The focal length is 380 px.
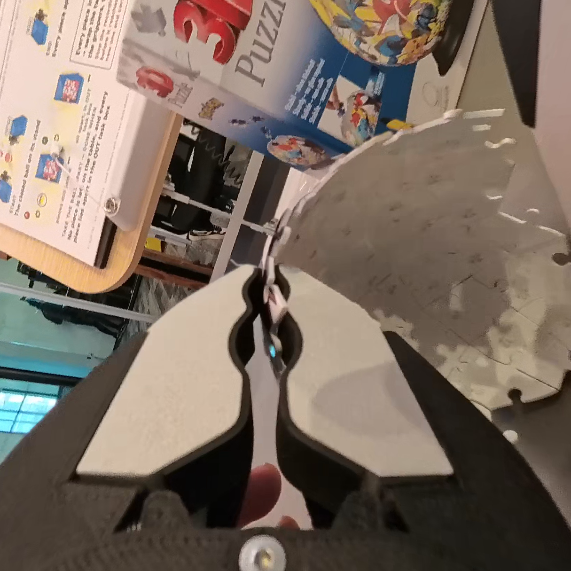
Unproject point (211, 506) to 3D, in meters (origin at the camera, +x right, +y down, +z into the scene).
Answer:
(-0.023, 0.068, 0.113)

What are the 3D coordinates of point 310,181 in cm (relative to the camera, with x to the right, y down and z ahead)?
(2.3, -10.2, 37.9)

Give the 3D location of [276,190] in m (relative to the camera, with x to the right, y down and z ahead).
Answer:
(-0.014, -0.119, 0.483)

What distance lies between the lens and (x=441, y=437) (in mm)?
70

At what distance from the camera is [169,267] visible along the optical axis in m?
1.993

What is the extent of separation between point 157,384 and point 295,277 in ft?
0.176

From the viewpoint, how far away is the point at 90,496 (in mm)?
57

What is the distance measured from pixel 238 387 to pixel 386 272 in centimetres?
13.4

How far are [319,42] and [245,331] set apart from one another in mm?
177

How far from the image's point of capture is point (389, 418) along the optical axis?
73 mm

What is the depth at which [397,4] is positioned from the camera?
0.734 feet

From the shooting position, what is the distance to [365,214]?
175mm

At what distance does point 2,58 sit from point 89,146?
0.131 meters

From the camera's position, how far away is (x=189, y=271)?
6.700 feet

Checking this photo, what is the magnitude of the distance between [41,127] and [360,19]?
26.1 centimetres

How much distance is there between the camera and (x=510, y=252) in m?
0.176

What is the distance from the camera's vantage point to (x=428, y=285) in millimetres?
194
